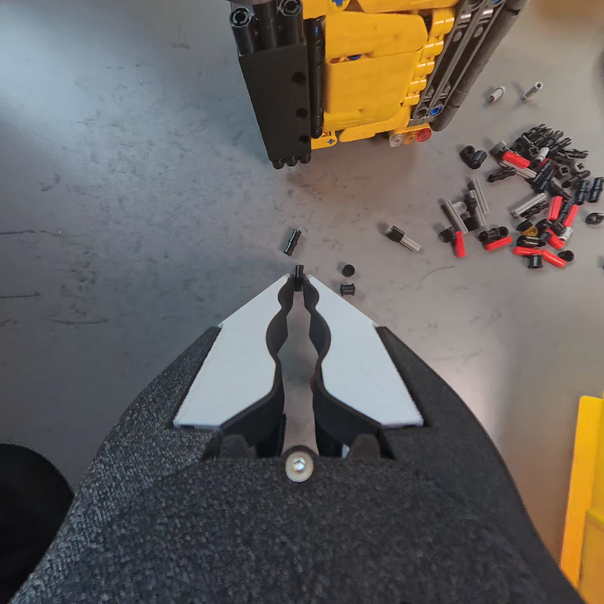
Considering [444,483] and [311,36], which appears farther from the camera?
[311,36]

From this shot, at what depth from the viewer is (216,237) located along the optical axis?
6.08 inches

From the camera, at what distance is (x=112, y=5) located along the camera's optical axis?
15.9cm

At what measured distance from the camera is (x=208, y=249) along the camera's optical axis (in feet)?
0.505

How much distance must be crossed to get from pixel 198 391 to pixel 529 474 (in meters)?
0.205

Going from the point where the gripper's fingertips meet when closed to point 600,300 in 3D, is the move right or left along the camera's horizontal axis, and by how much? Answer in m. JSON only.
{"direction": "right", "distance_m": 0.194}

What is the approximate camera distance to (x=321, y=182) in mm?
160

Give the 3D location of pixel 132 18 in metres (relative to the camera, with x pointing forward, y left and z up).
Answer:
(0.159, 0.107, 0.178)

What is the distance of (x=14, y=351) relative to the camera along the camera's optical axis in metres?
0.144

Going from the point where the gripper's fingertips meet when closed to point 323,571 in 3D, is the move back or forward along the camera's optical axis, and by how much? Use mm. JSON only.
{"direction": "back", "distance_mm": 114}

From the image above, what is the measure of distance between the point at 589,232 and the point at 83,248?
1.049 ft

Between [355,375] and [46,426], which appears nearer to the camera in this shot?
[355,375]

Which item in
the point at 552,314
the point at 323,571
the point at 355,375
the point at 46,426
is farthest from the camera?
the point at 552,314

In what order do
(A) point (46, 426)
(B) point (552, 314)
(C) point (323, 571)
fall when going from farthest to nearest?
(B) point (552, 314)
(A) point (46, 426)
(C) point (323, 571)

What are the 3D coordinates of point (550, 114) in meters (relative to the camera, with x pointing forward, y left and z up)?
(0.171, -0.168, 0.127)

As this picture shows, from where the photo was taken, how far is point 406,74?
10.9cm

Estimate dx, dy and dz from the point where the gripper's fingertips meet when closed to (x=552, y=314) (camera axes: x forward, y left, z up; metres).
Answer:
(0.010, -0.160, -0.023)

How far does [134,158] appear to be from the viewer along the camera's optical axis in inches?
6.08

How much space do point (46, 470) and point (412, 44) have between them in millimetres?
265

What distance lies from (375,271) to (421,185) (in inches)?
2.56

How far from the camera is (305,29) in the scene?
9.2cm

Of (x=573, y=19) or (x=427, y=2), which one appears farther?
(x=573, y=19)

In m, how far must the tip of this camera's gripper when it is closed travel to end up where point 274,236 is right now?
0.031

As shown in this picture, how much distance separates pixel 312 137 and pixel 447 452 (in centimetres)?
15.4

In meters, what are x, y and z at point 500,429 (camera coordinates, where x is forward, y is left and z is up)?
(0.156, -0.122, -0.078)

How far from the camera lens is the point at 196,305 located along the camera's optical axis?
0.151 m

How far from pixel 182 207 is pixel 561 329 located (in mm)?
250
